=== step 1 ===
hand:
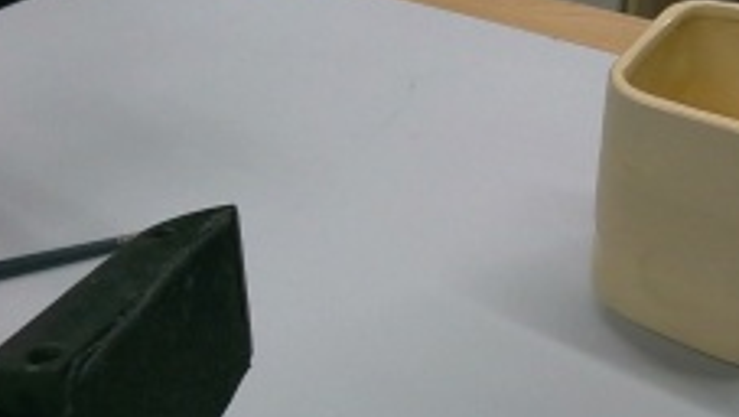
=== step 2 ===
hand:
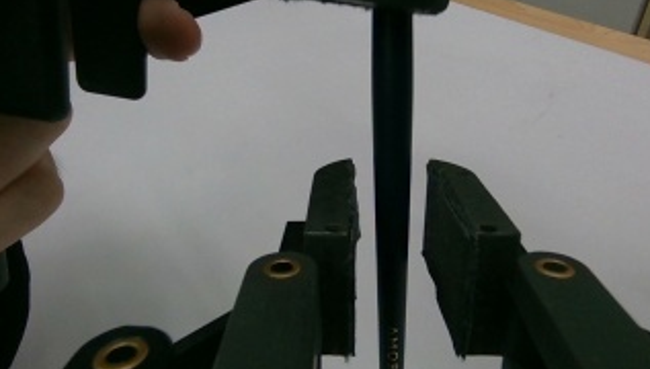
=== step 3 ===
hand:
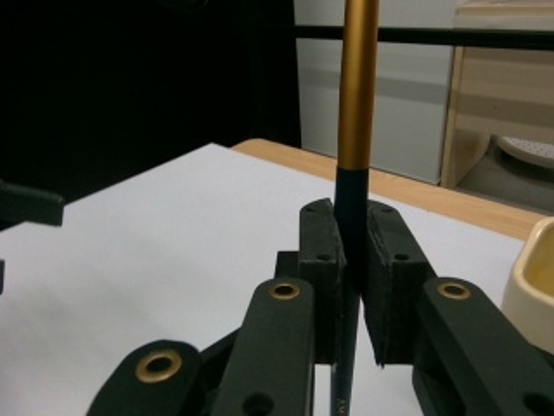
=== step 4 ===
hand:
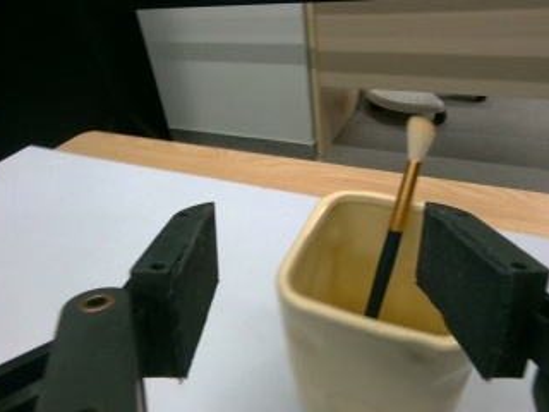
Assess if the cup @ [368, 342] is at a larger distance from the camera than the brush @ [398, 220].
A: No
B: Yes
A
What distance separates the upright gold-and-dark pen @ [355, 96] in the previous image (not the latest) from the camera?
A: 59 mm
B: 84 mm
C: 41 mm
B
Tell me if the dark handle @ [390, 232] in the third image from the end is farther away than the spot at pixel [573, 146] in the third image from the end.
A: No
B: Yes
A
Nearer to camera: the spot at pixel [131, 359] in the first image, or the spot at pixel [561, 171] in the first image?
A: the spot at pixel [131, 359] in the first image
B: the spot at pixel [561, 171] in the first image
A
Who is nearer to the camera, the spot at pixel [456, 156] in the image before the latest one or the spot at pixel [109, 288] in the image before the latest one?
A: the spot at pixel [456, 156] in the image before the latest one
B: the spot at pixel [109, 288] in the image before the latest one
B
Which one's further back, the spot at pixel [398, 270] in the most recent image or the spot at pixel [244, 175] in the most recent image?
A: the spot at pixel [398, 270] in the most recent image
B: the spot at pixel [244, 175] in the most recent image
B
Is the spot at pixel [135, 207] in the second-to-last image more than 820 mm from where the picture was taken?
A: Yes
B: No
B
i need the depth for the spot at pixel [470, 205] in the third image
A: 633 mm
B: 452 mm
B
